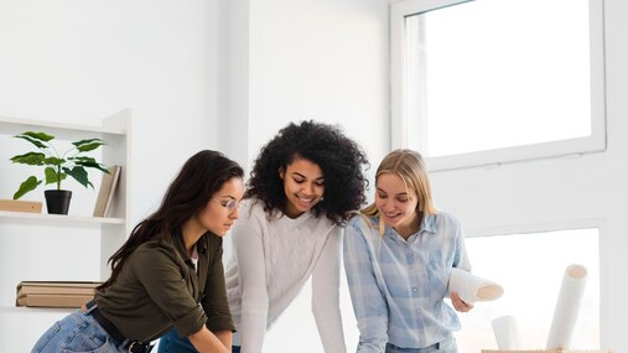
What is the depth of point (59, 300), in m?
3.48
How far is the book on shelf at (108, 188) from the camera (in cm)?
368.8
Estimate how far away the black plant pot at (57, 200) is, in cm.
357.4
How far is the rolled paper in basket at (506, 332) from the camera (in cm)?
347.5
